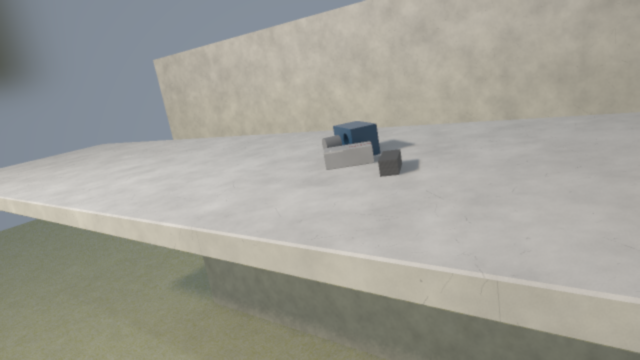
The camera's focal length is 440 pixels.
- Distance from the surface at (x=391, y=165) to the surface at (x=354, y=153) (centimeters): 8.6
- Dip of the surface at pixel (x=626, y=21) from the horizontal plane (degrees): 90
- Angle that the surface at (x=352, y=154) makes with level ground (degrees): 89
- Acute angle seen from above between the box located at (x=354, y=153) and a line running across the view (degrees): 4
